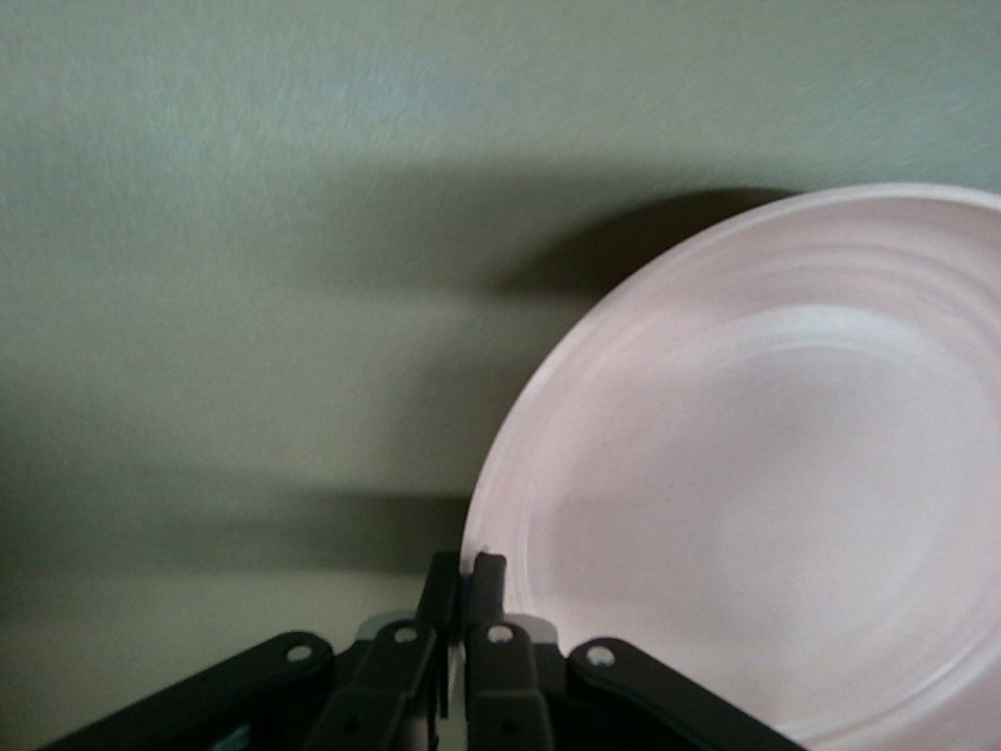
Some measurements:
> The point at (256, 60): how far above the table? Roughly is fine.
Its height is 0.00 meters.
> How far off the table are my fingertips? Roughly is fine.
The tips are 0.02 meters up.
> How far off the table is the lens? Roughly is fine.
The camera is at 0.16 meters.
